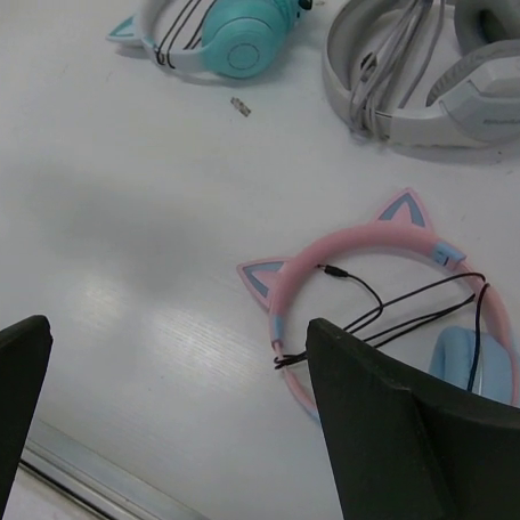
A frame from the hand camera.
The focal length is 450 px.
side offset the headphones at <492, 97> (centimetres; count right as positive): +24.4
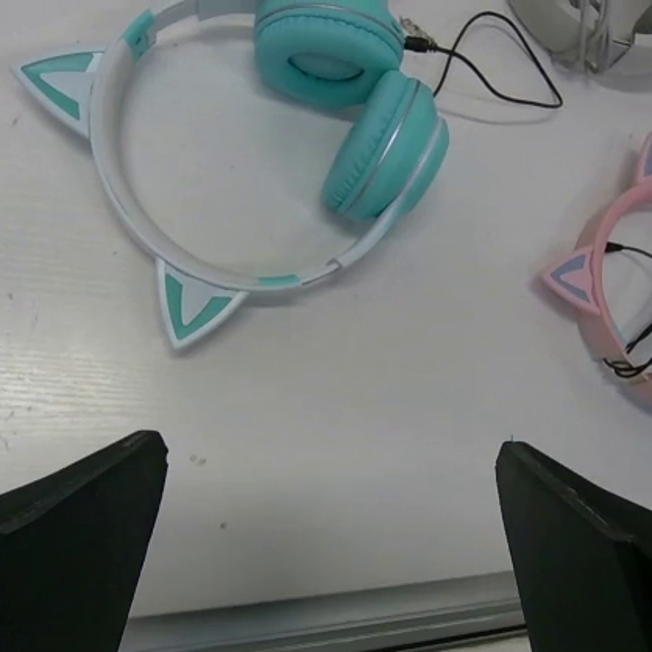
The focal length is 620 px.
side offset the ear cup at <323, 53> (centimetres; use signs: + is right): -1.3
